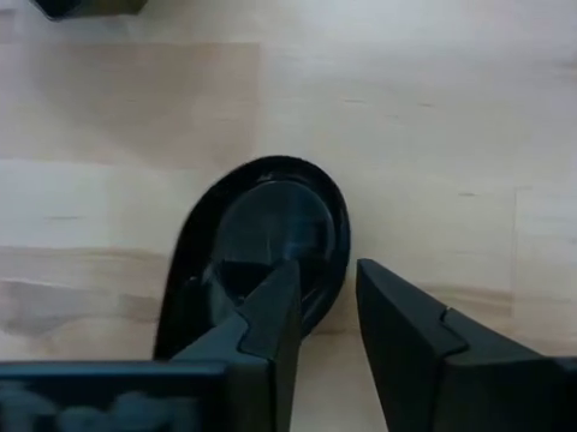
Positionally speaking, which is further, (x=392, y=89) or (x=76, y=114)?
(x=76, y=114)

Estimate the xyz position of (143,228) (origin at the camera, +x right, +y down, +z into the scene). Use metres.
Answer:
(-0.049, 0.004, 0.134)

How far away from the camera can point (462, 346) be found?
0.061 meters

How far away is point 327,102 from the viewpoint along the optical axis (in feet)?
0.407

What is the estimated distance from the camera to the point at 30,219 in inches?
5.62

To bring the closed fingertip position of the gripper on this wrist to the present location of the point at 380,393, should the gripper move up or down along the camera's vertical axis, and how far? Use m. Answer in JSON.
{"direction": "down", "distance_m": 0.022}

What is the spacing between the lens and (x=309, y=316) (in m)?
0.107

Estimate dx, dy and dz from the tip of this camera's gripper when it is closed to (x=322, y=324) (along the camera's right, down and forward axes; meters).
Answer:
(-0.003, 0.016, 0.012)

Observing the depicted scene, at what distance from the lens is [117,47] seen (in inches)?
5.51

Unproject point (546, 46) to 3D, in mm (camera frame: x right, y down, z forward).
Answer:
(76, -50, 112)

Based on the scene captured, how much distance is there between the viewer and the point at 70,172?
141 millimetres

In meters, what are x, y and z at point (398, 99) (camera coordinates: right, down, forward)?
(0.034, -0.036, 0.120)

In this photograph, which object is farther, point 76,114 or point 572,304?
point 76,114

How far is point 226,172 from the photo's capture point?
0.129m

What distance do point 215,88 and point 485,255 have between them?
0.329ft

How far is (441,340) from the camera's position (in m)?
0.063

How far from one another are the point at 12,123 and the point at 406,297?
0.152m

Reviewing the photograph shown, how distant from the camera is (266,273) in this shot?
11.2 cm

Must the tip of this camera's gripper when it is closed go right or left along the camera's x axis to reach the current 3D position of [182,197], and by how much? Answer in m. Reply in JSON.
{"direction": "left", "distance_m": 0.049}

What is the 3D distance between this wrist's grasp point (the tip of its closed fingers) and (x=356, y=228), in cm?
1.9

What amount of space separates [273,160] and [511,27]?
0.270ft

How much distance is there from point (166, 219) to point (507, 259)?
0.107m

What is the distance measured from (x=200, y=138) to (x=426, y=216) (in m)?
0.077
